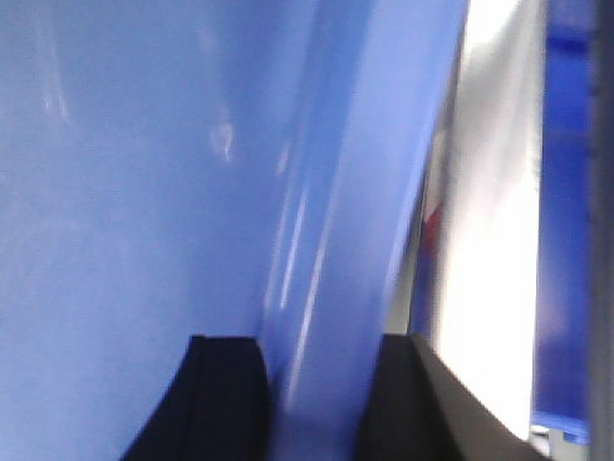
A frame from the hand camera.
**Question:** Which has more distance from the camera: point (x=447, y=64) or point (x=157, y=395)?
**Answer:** point (x=157, y=395)

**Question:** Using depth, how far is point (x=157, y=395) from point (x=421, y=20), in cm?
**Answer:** 12.8

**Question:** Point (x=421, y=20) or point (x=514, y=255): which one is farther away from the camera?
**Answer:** point (x=514, y=255)

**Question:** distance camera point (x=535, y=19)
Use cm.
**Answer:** 25.0

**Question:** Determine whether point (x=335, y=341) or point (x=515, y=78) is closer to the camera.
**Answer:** point (x=335, y=341)

